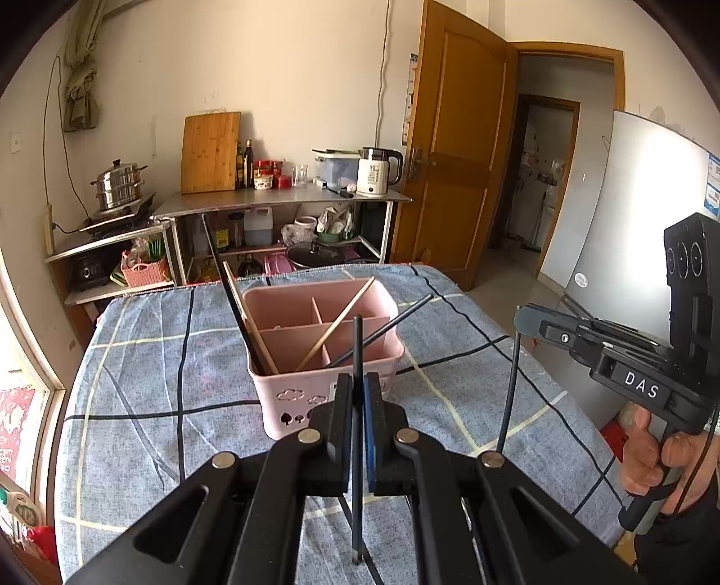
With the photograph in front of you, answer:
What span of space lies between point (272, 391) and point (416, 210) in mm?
1433

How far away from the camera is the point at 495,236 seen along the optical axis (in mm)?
2982

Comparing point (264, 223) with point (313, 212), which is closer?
point (264, 223)

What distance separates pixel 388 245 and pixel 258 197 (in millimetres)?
719

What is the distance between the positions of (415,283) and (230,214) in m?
1.15

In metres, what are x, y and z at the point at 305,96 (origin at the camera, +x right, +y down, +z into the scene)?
(-0.276, -1.163, 1.165)

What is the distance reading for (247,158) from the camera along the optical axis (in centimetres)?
121.5

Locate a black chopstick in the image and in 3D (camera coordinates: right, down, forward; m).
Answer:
(357, 351), at (0.001, 0.020, 0.135)

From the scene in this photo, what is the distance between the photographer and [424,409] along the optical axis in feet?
1.07

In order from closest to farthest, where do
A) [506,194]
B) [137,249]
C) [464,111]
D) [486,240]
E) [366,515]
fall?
[366,515] < [137,249] < [464,111] < [486,240] < [506,194]

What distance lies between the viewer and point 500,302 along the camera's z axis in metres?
2.00

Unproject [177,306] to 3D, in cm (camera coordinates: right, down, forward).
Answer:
(-33.2, -0.7, 44.1)

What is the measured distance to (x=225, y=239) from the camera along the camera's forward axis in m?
1.33

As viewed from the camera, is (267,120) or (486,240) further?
(486,240)

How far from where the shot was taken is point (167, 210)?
91.1 centimetres

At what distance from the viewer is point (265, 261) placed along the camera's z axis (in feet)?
4.70

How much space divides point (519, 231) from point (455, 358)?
3.67 m

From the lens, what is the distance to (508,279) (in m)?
2.41
